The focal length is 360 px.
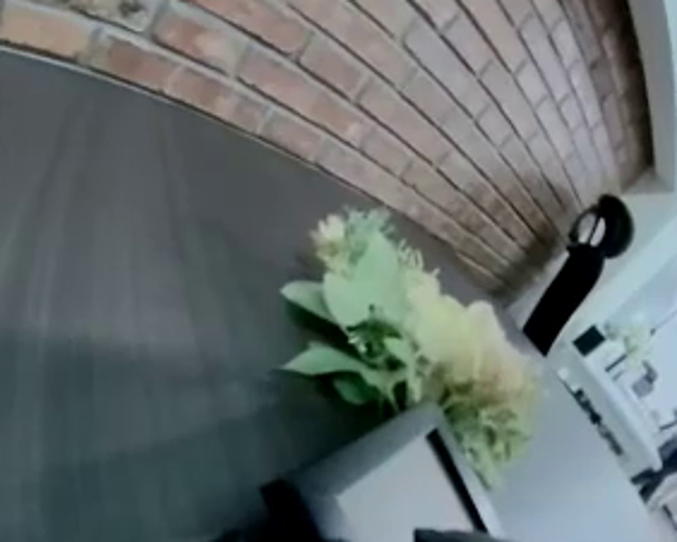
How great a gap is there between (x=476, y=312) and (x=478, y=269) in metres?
0.906

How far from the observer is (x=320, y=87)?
1.742 ft

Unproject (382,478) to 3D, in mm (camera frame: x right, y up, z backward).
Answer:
(18, -76, -120)

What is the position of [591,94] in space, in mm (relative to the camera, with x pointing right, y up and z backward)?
(594, 445, -774)

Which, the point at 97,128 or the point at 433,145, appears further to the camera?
the point at 433,145

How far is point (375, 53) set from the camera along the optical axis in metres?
0.532

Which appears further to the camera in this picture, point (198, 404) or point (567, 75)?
point (567, 75)

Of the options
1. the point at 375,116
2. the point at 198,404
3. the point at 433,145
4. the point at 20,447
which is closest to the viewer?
the point at 20,447

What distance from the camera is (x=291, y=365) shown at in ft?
0.584

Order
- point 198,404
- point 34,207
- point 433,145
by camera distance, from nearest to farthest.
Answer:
point 198,404 < point 34,207 < point 433,145

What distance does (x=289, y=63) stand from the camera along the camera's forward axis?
48.8cm

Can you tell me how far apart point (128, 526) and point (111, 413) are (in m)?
0.041

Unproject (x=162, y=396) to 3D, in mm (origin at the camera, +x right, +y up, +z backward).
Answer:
(-69, -47, -126)

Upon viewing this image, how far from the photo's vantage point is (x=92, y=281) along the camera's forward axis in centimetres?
14.8

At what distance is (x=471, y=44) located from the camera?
0.582 metres

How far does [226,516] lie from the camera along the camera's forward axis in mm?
103

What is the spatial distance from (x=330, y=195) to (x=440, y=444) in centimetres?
42.6

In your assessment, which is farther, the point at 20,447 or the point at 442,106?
the point at 442,106

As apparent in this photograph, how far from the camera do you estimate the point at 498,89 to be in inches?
26.26

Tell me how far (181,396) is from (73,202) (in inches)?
5.38

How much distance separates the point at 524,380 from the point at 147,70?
1.697ft

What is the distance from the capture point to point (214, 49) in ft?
1.420

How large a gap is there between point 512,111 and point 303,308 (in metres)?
0.705
